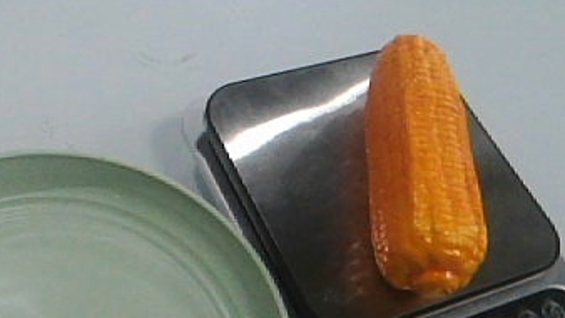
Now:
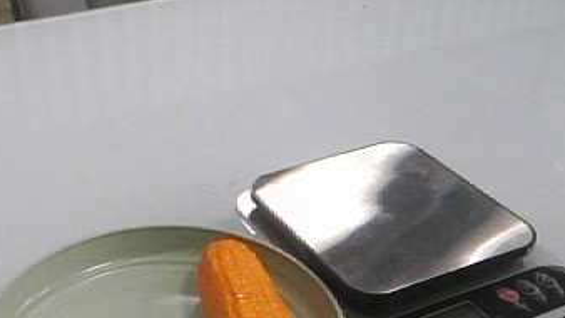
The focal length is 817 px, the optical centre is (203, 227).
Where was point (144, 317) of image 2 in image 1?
[35, 292]
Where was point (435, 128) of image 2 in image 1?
[459, 1]
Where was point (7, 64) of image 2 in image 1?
out of view
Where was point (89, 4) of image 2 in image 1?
out of view
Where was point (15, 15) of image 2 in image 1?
out of view
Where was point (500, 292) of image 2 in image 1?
out of view
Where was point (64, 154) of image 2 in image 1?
out of view
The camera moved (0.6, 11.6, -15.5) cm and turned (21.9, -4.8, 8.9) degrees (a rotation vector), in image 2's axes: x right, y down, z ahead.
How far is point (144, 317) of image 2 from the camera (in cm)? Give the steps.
Match in image 1: (35, 292)
Lens distortion: small
Without the rotation = (35, 292) rotated by (-21.9, 4.8, -8.9) degrees = (130, 653)
Disparity in y = 653 - 317 = 336 px
Pixels from centre = 653 - 227 = 426 px
Depth = (focal length × move down - pixels from centre × move ahead) / disparity = (817 × 11.6 - 426 × (-15.5)) / 336 = (9477.2 - (-6603)) / 336 = 16080.2 / 336 = 47.9 cm
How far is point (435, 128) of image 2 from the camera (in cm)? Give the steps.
Match in image 1: (459, 1)
Lens distortion: small
Without the rotation = (459, 1) rotated by (-21.9, 4.8, -8.9) degrees = (511, 275)
Disparity in y = 275 - 128 = 147 px
Pixels from centre = 275 - 227 = 48 px
Depth = (focal length × move down - pixels from centre × move ahead) / disparity = (817 × 11.6 - 48 × (-15.5)) / 147 = (9477.2 - (-744)) / 147 = 10221.2 / 147 = 69.5 cm
